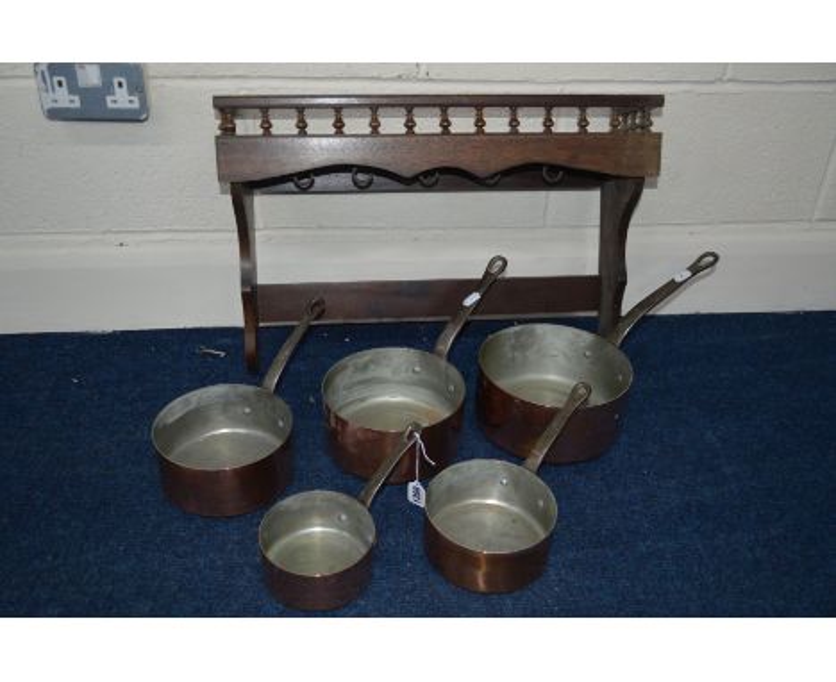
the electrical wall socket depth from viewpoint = 1.51 metres.
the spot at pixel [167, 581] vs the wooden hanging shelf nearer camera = The spot at pixel [167, 581].
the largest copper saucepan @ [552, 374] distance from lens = 1.58 metres.
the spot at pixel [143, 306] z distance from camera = 1.68 metres.
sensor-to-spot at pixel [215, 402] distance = 1.47 metres.
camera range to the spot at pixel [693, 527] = 1.39 metres.
